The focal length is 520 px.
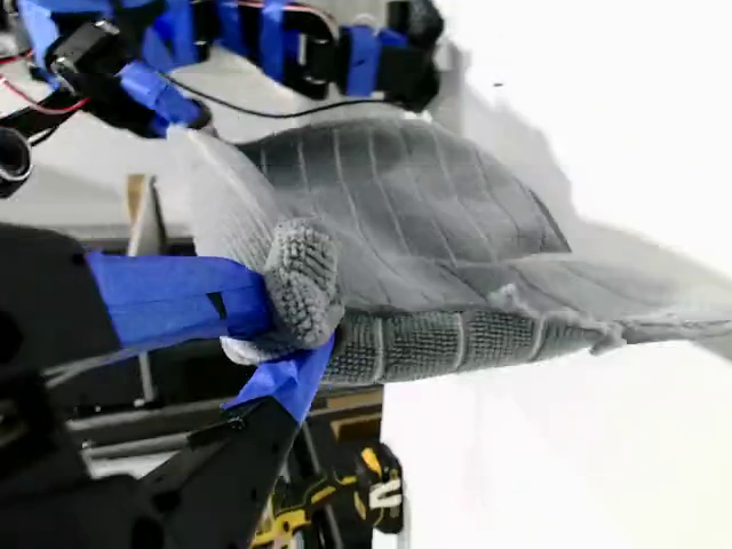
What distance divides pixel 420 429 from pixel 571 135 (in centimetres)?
43.6

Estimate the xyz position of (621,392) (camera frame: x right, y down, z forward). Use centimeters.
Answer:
(16.8, 7.9, 34.7)

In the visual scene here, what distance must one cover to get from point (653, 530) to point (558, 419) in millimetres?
104

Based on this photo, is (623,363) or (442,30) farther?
(442,30)

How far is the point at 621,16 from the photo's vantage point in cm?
29.3

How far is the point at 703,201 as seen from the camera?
0.880 feet

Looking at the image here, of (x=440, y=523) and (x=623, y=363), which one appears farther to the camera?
(x=440, y=523)

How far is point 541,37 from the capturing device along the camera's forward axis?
36.9 cm

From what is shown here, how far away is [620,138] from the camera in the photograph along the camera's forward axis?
1.017 feet

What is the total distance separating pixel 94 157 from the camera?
148.8 centimetres

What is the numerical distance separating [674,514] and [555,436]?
4.58 inches

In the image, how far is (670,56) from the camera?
267 mm

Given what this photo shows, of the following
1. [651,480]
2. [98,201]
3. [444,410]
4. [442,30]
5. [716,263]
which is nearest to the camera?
[716,263]

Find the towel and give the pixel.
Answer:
(412, 219)

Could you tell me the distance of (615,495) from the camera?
1.181 ft

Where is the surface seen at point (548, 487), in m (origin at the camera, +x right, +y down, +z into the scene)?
(0.149, 0.179, 0.435)

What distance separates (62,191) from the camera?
1.520 meters

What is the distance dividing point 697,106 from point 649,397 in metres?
0.174
